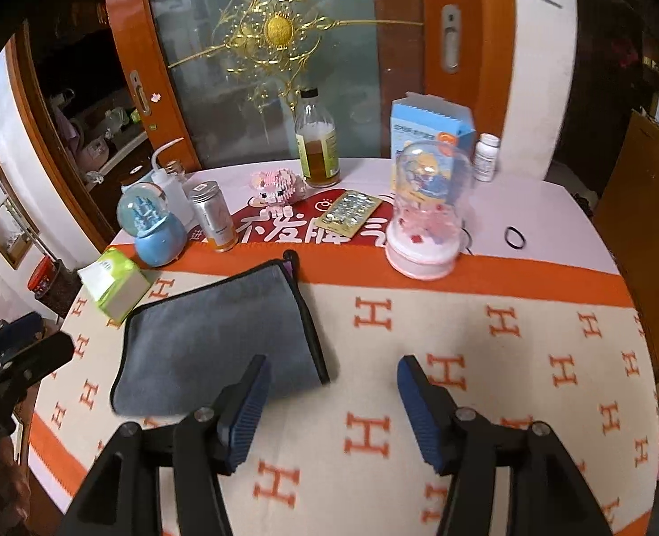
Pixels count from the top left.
* **more distant: the spot at (x=318, y=350) or the spot at (x=525, y=172):** The spot at (x=525, y=172).
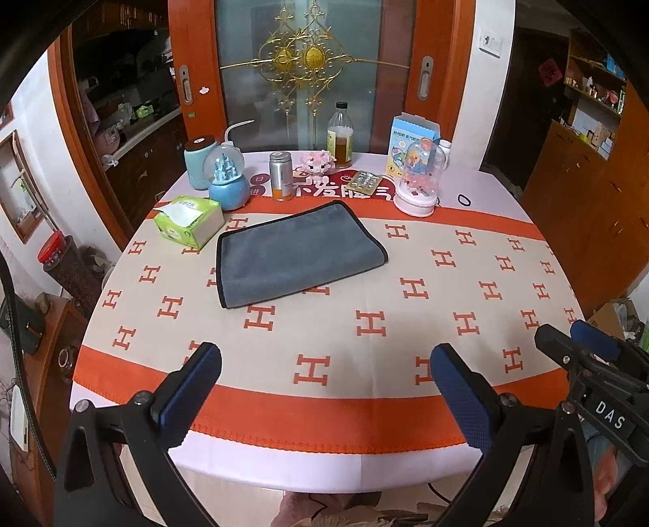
* **more distant: the spot at (x=294, y=304) or the spot at (x=359, y=243):** The spot at (x=359, y=243).
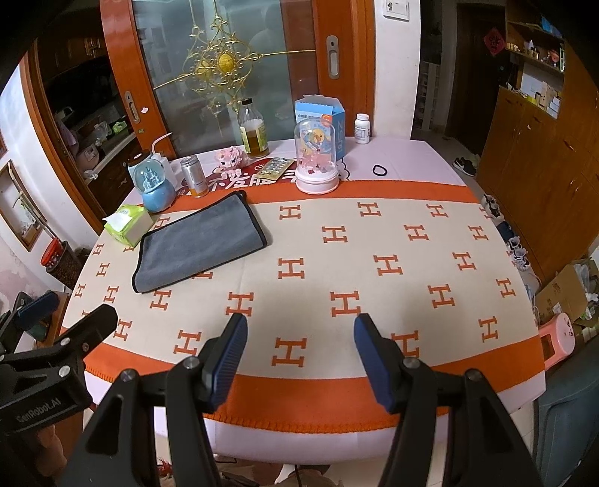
* **more distant: the spot at (x=156, y=425) or the spot at (x=446, y=94):** The spot at (x=446, y=94).
